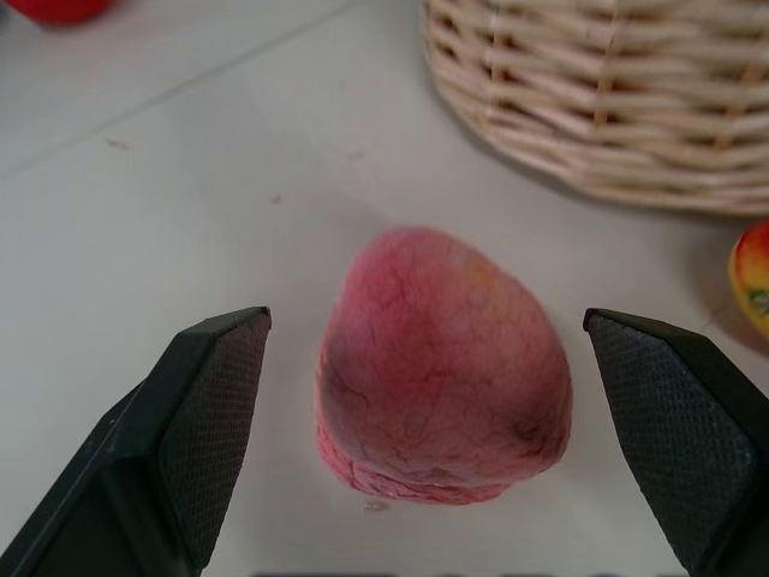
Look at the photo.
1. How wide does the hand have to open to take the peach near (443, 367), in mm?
53 millimeters
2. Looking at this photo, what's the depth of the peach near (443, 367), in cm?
9 centimeters
